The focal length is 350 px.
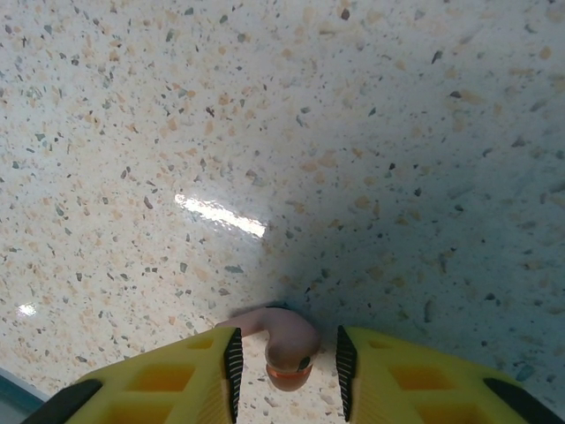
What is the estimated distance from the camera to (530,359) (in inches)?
3.24

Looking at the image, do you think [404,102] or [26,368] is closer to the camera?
[404,102]

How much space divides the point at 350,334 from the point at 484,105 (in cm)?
5.9

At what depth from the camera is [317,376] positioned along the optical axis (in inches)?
4.07

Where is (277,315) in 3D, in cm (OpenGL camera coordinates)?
(-0.2, -2.8, -9.6)

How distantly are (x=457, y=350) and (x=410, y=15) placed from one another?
0.263 ft

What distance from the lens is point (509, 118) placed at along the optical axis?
0.234ft

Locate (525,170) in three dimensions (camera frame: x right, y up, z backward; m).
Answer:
(0.051, 0.009, -0.073)

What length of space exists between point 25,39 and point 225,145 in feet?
0.245

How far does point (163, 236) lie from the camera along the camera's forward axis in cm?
10.8

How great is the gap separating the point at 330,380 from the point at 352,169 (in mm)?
63

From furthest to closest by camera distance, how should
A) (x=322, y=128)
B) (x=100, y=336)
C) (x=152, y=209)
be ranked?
(x=100, y=336)
(x=152, y=209)
(x=322, y=128)

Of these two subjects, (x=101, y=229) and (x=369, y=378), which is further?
(x=101, y=229)

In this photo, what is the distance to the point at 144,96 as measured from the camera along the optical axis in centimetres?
9.8

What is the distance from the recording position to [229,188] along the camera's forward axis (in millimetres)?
96

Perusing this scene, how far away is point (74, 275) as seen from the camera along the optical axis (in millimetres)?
126

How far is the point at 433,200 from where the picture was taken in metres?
0.080

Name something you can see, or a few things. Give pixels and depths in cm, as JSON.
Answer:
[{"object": "loose earbud", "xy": [287, 343], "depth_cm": 9.1}, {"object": "counter", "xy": [353, 132], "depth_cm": 8.2}]
